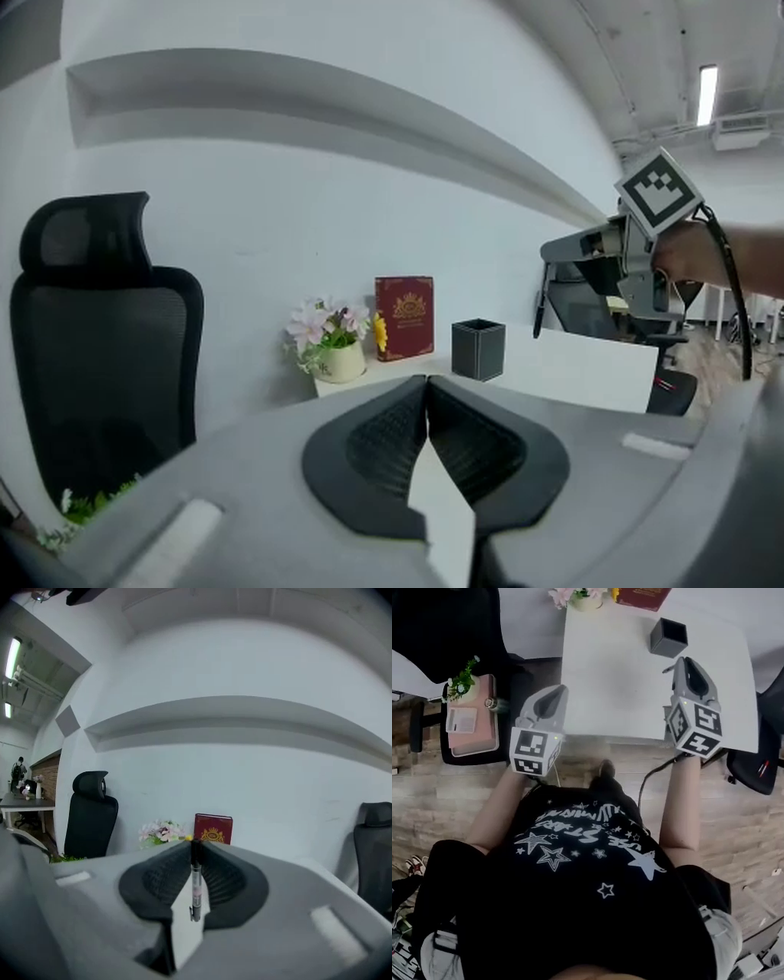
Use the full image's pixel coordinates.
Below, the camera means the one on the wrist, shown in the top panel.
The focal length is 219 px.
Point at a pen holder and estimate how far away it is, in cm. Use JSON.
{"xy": [477, 347], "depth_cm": 42.6}
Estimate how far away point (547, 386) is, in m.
0.391
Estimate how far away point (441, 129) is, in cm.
67.5
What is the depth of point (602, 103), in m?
2.095
